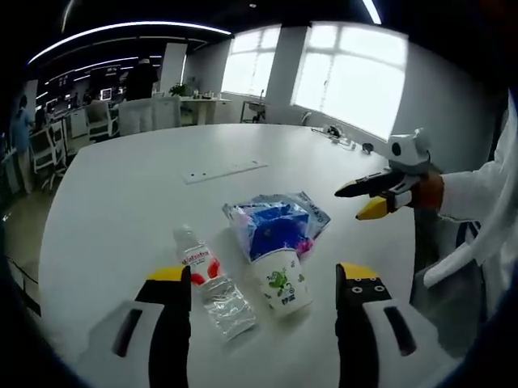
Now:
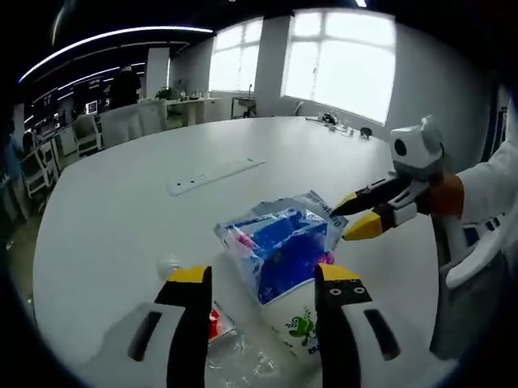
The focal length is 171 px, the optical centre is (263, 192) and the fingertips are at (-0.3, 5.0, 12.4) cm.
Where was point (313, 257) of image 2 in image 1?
[296, 239]
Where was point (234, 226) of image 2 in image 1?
[237, 207]
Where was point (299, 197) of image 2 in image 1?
[291, 195]
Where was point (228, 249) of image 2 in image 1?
[232, 221]
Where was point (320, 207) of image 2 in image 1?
[307, 204]
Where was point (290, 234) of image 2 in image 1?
[279, 216]
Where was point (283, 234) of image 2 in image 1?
[274, 216]
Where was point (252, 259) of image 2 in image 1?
[249, 227]
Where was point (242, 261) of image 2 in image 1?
[241, 228]
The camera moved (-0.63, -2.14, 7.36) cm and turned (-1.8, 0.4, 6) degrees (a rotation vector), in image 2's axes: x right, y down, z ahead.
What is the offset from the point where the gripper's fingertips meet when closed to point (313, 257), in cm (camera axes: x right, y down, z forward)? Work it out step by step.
In image 1: (296, 239)
Lens distortion: too large to triangulate
Depth by eye ≈ 20.7 cm
Right of the camera ≈ 6.6 cm
Down from the camera ≈ 8.6 cm
From the fingertips = (right, down, depth) - fingertips = (6.6, 8.6, 20.7) - (-0.3, 5.0, 12.4) = (6.9, 3.6, 8.3) cm
Between the fingers? no
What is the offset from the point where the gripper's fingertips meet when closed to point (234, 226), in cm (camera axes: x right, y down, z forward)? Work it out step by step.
In image 1: (237, 207)
Lens distortion: small
Without the rotation = (237, 207) rotated by (1.8, -0.4, -6) degrees = (237, 204)
Parallax in y = 204 - 226 = -22 px
Pixels from centre = 204 - 192 = 12 px
Depth = (focal length × move down - pixels from centre × move ahead) / parallax = (171 × (-2.14) - 12 × 7.36) / (-22) = (-365.94 - 88.32) / (-22) = -454.26 / (-22) = 20.6 cm
Right of the camera ≈ -3.6 cm
Down from the camera ≈ 4.3 cm
From the fingertips = (right, down, depth) - fingertips = (-3.6, 4.3, 20.6) - (-0.3, 5.0, 12.4) = (-3.3, -0.7, 8.2) cm
Between the fingers? no
